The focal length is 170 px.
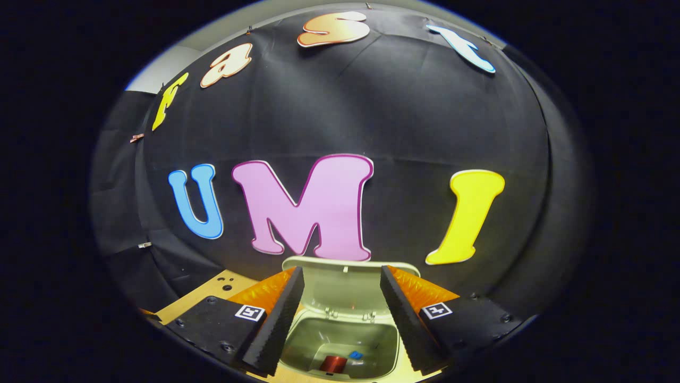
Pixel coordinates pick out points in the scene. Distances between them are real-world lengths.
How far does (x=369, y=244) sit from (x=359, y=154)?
0.23m

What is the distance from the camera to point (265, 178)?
36.3cm

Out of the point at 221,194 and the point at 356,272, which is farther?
the point at 221,194

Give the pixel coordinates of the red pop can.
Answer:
(332, 363)

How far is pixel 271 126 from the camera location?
1.069 feet

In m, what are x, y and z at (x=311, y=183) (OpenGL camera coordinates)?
(-0.060, 0.034, -0.349)

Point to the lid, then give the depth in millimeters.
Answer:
(346, 284), 207 millimeters

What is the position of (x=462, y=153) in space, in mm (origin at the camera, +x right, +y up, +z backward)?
(249, 101, -272)

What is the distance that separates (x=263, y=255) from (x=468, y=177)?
1.954 ft

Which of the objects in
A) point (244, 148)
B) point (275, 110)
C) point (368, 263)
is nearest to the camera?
point (368, 263)

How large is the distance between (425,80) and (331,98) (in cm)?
20.9

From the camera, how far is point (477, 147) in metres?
0.26

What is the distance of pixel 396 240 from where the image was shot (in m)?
0.36

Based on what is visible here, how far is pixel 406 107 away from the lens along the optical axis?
270 mm

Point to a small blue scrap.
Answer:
(355, 355)

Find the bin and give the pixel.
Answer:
(340, 340)

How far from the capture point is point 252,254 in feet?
1.60

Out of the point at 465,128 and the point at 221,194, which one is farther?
the point at 221,194

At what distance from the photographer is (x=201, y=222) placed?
0.45 m

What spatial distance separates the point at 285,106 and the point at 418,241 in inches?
17.94

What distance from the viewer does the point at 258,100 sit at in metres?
0.31
